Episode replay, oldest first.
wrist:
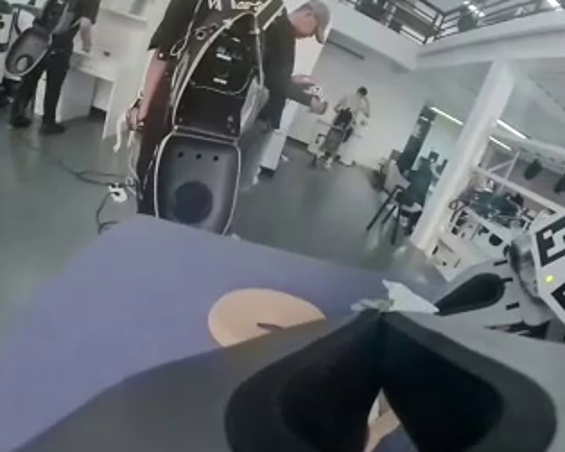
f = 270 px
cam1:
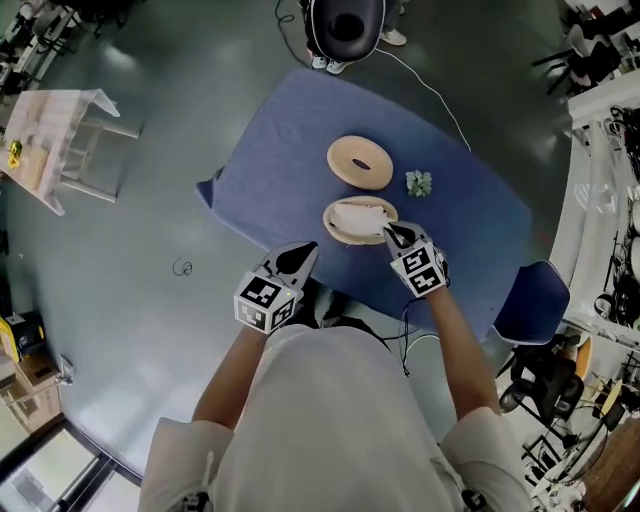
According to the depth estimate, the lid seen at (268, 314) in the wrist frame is 0.53 meters from the camera.
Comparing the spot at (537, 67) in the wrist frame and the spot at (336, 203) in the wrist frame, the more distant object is the spot at (336, 203) in the wrist frame.
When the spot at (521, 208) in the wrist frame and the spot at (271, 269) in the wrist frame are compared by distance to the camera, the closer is the spot at (271, 269) in the wrist frame.
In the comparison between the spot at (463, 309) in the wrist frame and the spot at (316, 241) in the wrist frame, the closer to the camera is the spot at (463, 309) in the wrist frame.
